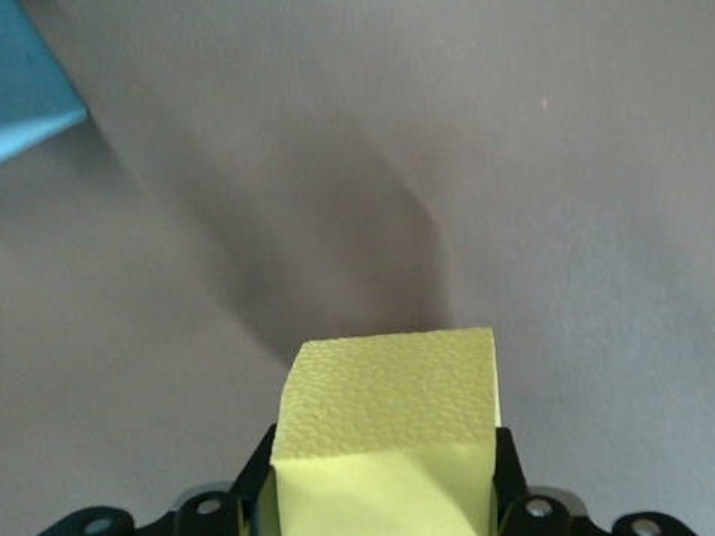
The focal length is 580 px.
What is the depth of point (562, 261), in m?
0.221
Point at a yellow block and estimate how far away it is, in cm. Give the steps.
Location: (388, 416)
Opposite edges: (275, 469), (493, 469)
Apparent size = 493 - 275 = 218 px
Real size ≈ 4.9 cm
Distance from the camera = focal length · real size / apparent size = 580 · 4.9 / 218 = 13.0 cm
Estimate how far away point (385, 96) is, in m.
0.199
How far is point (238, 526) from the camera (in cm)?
10.9
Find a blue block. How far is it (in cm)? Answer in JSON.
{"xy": [8, 96], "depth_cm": 16.5}
